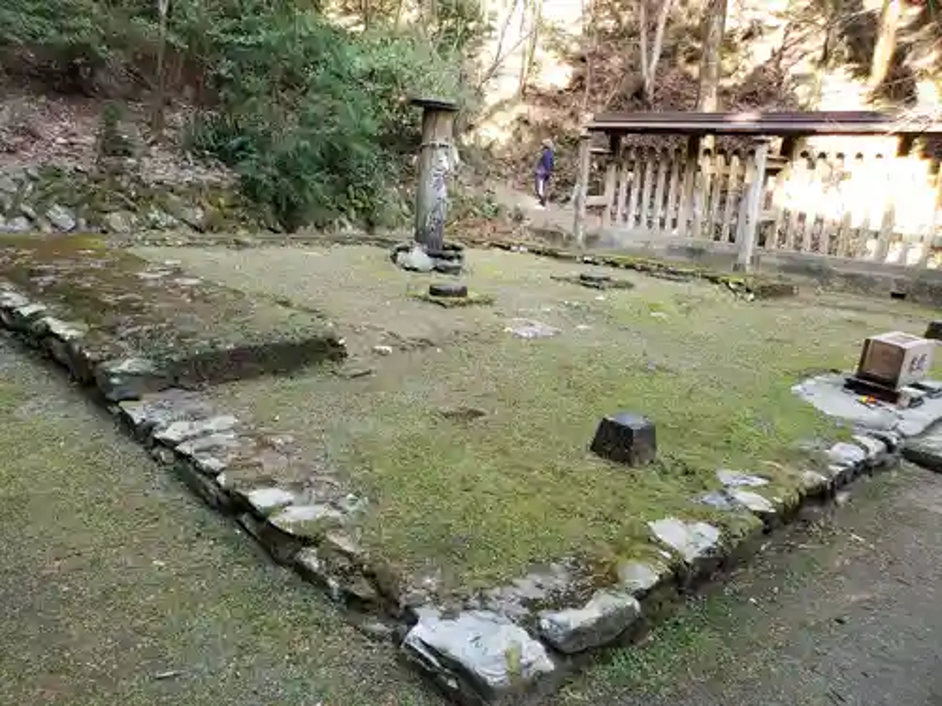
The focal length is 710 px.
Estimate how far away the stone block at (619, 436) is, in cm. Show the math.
Edges: (590, 442), (656, 442)
True span ≈ 25.7 cm
Span in the image = 656 - 590 = 66 px
Depth = focal length * true span / span in the image = 710 * 25.7 / 66 = 276.5 cm
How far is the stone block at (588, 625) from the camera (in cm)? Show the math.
Edges: (540, 636), (638, 601)
True span ≈ 26.5 cm
Span in the image = sqrt((638 - 540)^2 + (636 - 601)^2) = 104 px
Depth = focal length * true span / span in the image = 710 * 26.5 / 104 = 180.9 cm
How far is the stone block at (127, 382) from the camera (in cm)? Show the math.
Edges: (96, 385), (165, 371)
True span ≈ 30.7 cm
Span in the image = sqrt((165 - 96)^2 + (385 - 371)^2) = 70 px
Depth = focal length * true span / span in the image = 710 * 30.7 / 70 = 311.4 cm
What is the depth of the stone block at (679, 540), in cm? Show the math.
Edges: (648, 525), (720, 537)
True span ≈ 23.0 cm
Span in the image = sqrt((720 - 648)^2 + (537 - 525)^2) = 73 px
Depth = focal length * true span / span in the image = 710 * 23.0 / 73 = 223.7 cm
